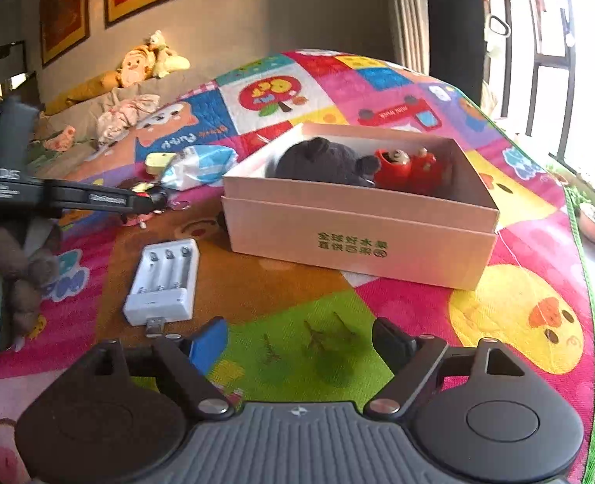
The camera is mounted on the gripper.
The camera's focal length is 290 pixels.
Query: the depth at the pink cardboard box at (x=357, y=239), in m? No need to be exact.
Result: 0.20 m
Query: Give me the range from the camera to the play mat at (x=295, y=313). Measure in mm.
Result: 186 mm
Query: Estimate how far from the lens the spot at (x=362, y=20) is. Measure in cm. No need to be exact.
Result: 109 cm
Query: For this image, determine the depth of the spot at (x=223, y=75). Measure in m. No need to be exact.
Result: 0.62 m
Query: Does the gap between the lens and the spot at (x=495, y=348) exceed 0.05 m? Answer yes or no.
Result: yes
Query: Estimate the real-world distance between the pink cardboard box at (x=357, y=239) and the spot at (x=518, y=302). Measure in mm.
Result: 140 mm
